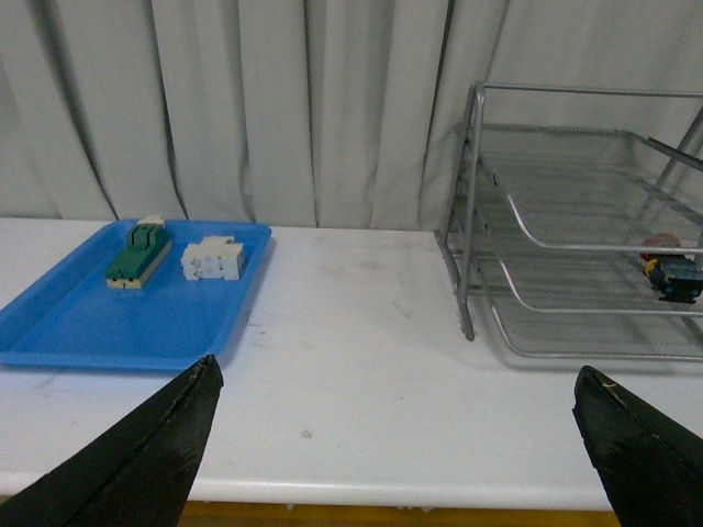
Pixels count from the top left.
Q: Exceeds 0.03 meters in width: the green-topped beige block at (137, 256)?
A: yes
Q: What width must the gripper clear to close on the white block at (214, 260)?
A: roughly 0.084 meters
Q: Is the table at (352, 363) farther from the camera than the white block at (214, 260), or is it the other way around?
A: the white block
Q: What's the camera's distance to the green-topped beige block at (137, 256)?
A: roughly 0.607 meters
